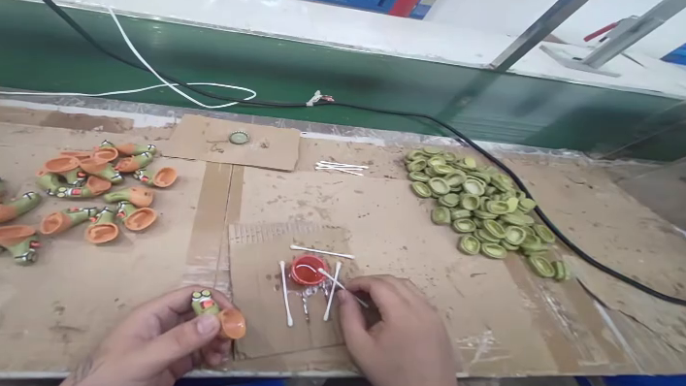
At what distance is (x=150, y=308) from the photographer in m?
0.239

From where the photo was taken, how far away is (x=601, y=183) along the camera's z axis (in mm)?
698

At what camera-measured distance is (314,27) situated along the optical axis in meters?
0.780

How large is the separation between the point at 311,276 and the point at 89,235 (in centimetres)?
24.9

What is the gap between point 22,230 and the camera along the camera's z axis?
26.1cm

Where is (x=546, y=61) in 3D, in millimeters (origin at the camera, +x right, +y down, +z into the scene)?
(655, -587, 1096)

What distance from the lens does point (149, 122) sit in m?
0.404

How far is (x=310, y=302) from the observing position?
1.157ft

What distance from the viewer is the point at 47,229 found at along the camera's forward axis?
270mm

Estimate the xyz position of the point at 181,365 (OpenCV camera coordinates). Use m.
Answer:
(-0.136, 0.186, 0.261)

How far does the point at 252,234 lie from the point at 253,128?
0.714 ft

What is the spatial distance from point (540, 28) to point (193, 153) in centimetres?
98.3

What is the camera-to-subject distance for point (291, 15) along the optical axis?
2.607 feet

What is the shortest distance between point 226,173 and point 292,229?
136mm

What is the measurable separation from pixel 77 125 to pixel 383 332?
500mm

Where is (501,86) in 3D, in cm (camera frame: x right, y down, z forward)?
(47.9, -44.7, 101.8)

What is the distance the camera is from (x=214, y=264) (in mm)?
335
